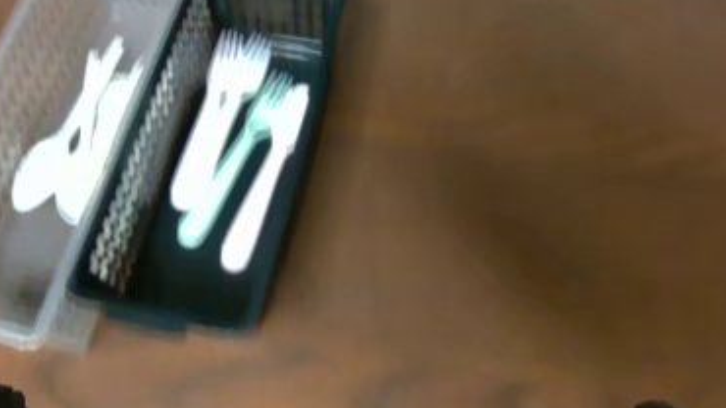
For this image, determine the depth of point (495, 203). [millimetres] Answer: 509
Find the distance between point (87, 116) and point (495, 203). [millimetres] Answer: 354
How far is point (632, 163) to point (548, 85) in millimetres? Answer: 95
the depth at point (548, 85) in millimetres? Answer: 552
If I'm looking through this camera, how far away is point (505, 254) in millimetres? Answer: 492
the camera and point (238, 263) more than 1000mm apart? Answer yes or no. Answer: No.
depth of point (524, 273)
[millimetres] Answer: 486
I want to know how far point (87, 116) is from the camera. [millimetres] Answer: 541
